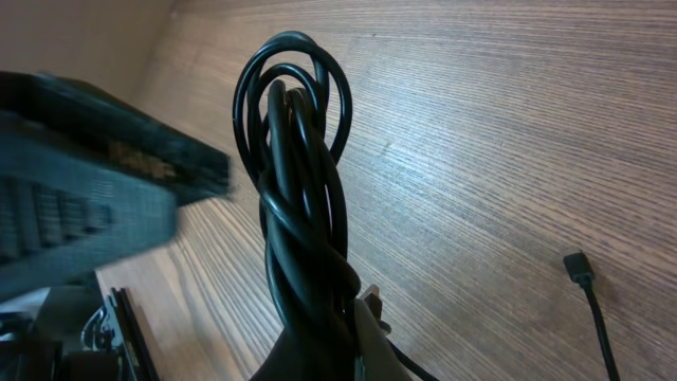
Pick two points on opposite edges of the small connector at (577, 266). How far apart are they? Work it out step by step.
True size: about 1.6 cm
Opposite edges: (572, 254), (586, 283)
Size in pixels = sqrt((586 - 572)^2 + (283 - 254)^2) = 32 px
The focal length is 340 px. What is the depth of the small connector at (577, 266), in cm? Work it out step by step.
Depth = focal length * true size / size in pixels = 340 * 1.6 / 32 = 17.0 cm
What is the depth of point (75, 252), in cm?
8.3
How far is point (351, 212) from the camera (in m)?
0.290
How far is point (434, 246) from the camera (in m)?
0.238
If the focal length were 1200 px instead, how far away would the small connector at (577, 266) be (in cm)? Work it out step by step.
Depth = focal length * true size / size in pixels = 1200 * 1.6 / 32 = 60.0 cm
